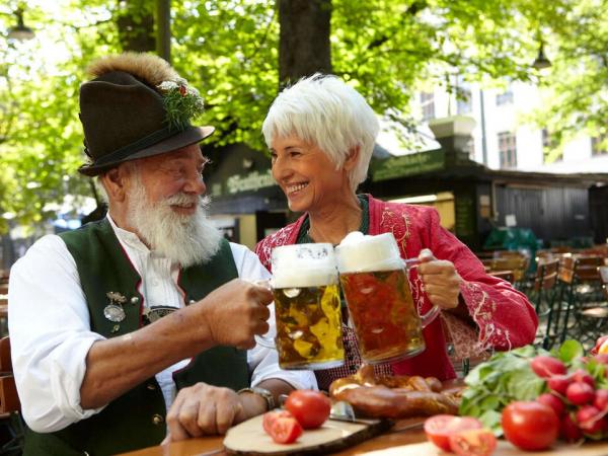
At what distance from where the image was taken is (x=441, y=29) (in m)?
11.9

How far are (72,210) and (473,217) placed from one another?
51.2 ft

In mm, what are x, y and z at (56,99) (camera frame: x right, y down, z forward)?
(-4316, -2233, 12852)

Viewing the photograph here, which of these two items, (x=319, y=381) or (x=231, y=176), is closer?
(x=319, y=381)

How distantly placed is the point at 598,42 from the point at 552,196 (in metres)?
5.20

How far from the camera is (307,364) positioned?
5.36 ft

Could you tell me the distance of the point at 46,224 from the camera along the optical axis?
35250 mm

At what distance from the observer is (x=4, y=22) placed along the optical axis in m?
12.2

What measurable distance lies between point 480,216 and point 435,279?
1561cm

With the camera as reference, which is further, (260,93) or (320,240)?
(260,93)

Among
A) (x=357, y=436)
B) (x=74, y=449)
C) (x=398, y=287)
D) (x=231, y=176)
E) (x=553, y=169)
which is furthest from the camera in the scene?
(x=553, y=169)

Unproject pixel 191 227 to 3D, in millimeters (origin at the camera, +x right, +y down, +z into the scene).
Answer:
(-358, -2, 2338)

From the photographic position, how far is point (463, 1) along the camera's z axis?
1114 cm

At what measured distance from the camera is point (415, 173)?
15.1 metres

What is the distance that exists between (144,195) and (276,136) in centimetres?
53

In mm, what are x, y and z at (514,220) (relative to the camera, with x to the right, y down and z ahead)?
(5273, -191, 18500)

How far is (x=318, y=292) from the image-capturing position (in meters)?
1.60

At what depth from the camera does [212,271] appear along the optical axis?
2.38 metres

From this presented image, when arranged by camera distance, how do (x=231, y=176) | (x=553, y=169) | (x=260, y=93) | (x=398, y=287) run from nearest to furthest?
(x=398, y=287) < (x=260, y=93) < (x=231, y=176) < (x=553, y=169)

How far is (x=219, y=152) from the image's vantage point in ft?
76.5

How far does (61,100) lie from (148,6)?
395 cm

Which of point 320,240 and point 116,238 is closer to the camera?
point 116,238

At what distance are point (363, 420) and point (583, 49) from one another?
17.4 metres
